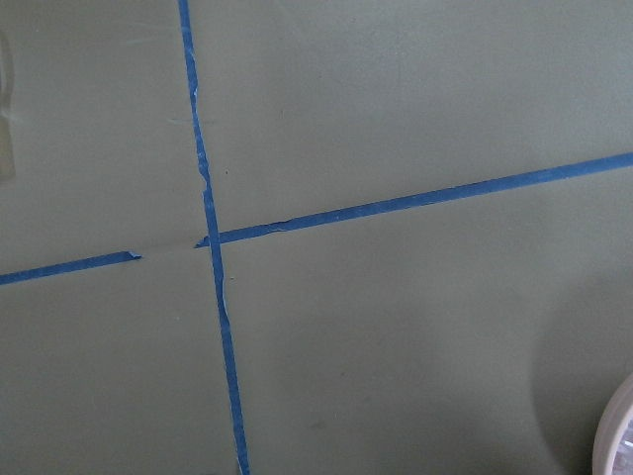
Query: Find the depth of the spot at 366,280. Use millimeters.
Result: Somewhere near 384 mm.
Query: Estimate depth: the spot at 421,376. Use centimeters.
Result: Looks like 37.0 cm.
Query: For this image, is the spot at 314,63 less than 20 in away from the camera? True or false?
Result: true
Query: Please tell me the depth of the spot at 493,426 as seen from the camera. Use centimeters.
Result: Approximately 35.6 cm.
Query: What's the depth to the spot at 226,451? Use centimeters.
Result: It's 39.8 cm away.
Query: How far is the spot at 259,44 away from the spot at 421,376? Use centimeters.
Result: About 32.2 cm apart.
